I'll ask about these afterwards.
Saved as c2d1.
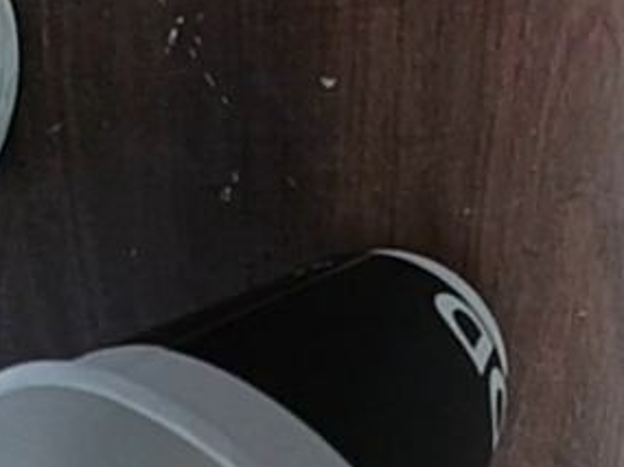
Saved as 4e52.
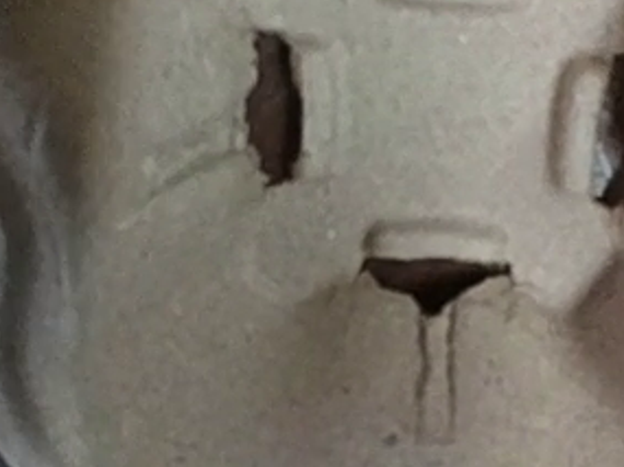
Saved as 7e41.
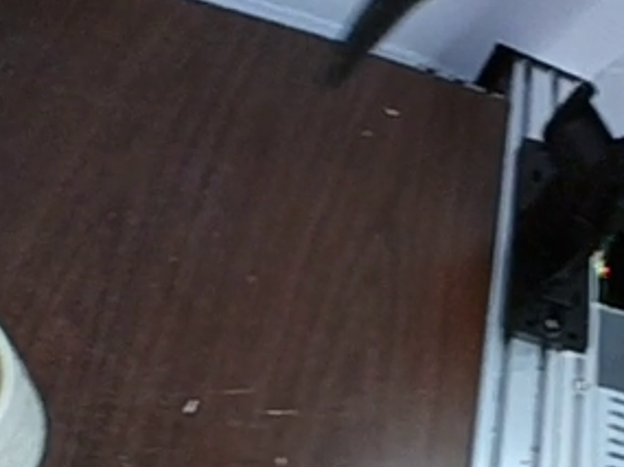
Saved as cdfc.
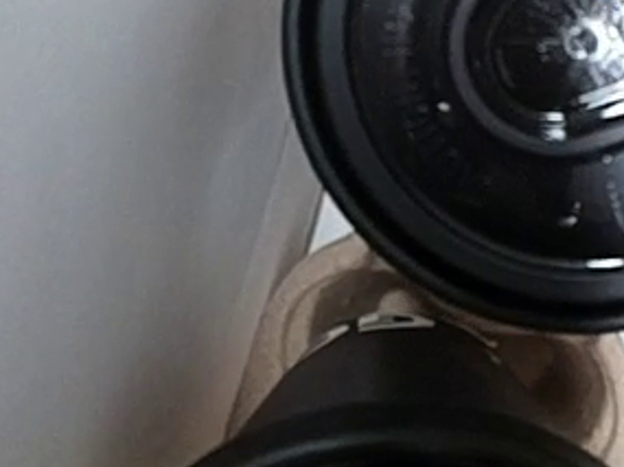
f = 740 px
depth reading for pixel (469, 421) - 84 mm.
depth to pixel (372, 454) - 82 mm.
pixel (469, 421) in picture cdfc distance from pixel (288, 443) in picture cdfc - 22 mm.
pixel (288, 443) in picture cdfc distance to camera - 84 mm.
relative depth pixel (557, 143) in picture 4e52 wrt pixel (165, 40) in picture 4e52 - 22 mm.
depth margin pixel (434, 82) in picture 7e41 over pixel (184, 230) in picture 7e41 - 143 mm.
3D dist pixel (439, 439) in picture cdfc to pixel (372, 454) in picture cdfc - 8 mm.
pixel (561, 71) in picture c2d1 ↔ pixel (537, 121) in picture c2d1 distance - 14 mm.
